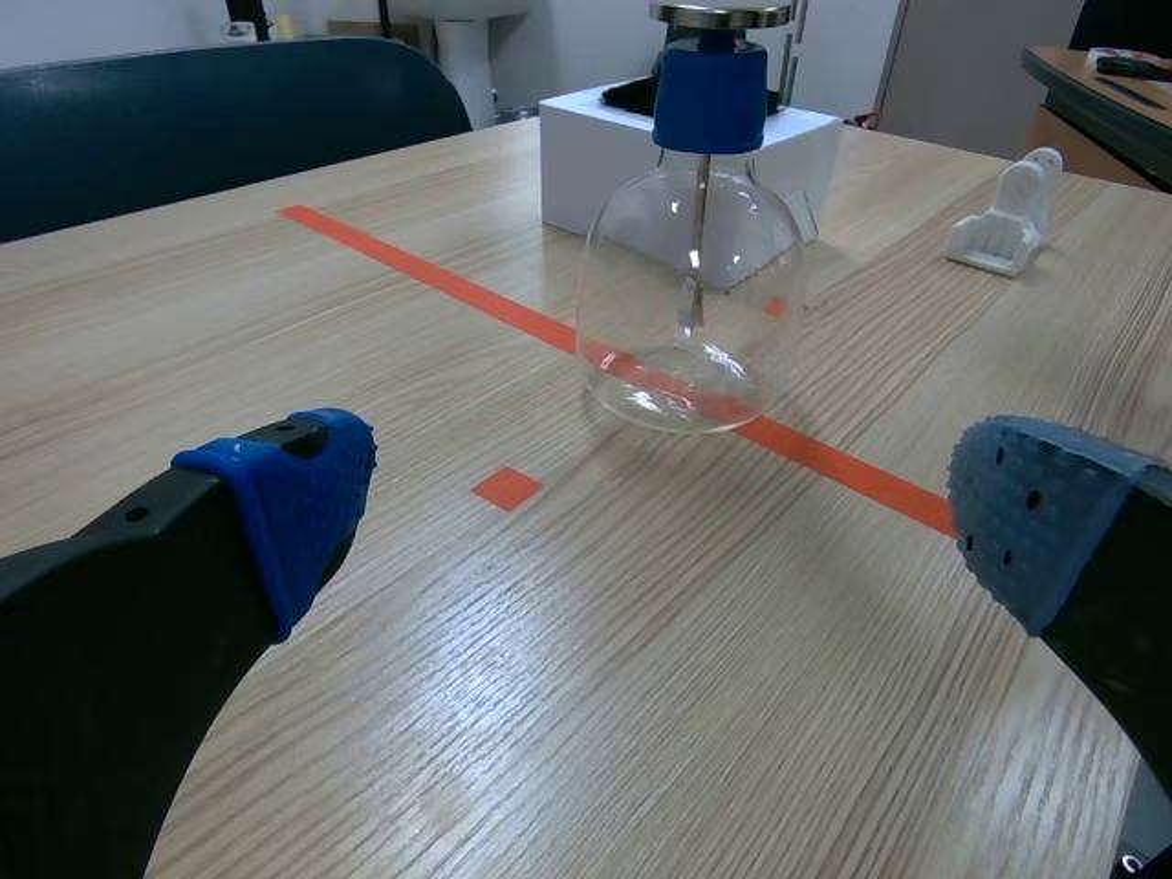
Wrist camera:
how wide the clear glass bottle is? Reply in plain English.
The clear glass bottle: about 8.4 cm.
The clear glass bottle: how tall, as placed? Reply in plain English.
I'd say 10.5 cm.
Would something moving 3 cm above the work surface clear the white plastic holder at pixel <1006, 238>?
no
